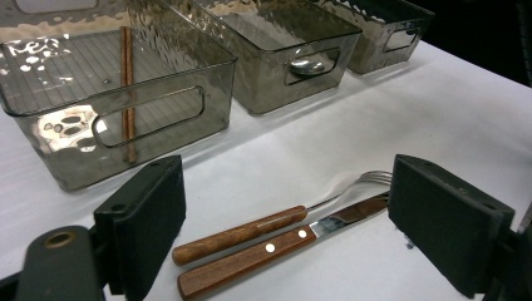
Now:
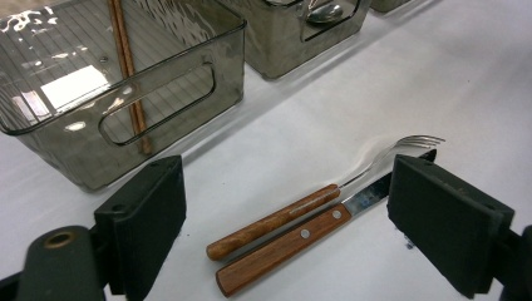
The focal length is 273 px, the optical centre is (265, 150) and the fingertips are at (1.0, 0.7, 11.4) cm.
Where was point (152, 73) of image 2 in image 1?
[149, 86]
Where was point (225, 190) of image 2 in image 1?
[199, 203]
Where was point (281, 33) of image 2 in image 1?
[267, 75]
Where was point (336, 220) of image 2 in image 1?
[301, 238]
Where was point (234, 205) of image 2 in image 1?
[206, 216]
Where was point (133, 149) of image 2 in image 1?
[119, 156]
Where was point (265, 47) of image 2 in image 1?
[253, 86]
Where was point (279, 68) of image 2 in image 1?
[263, 106]
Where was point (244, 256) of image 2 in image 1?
[209, 263]
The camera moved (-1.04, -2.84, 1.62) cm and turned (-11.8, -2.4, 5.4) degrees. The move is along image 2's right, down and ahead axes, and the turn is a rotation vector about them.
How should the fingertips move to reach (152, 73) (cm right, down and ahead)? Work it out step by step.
In image 1: (149, 86)
Lens distortion: small
Without the rotation = (149, 86) rotated by (11.8, 2.4, -5.4) degrees = (146, 36)
Parallax in y = 36 - 73 = -37 px
Pixels from centre = 36 - 150 = -114 px
Depth = (focal length * move down - pixels from centre * move ahead) / parallax = (273 * (-2.84) - (-114) * 1.62) / (-37) = (-775.32 - (-184.68)) / (-37) = -590.64 / (-37) = 16.0 cm
Right of the camera = (x - centre x) * depth / focal length = (152 - 265) * 16.0 / 273 = -6.6 cm
Down from the camera = (y - centre y) * depth / focal length = (73 - 150) * 16.0 / 273 = -4.5 cm
From the fingertips = (right, down, depth) - fingertips = (-6.6, -4.5, 16.0) - (1.0, 0.7, 11.4) = (-7.6, -5.2, 4.6) cm
Would closing now pinch that exact spot? no
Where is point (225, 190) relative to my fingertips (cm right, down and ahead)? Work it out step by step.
In image 1: (199, 203)
Lens distortion: small
Without the rotation = (199, 203) rotated by (11.8, 2.4, -5.4) degrees = (215, 151)
Parallax in y = 151 - 190 = -39 px
Pixels from centre = 151 - 150 = 1 px
Depth = (focal length * move down - pixels from centre * move ahead) / parallax = (273 * (-2.84) - 1 * 1.62) / (-39) = (-775.32 - 1.62) / (-39) = -776.94 / (-39) = 19.9 cm
Right of the camera = (x - centre x) * depth / focal length = (225 - 265) * 19.9 / 273 = -2.9 cm
Down from the camera = (y - centre y) * depth / focal length = (190 - 150) * 19.9 / 273 = 2.9 cm
From the fingertips = (right, down, depth) - fingertips = (-2.9, 2.9, 19.9) - (1.0, 0.7, 11.4) = (-3.9, 2.2, 8.5) cm
Would closing now pinch that exact spot? no
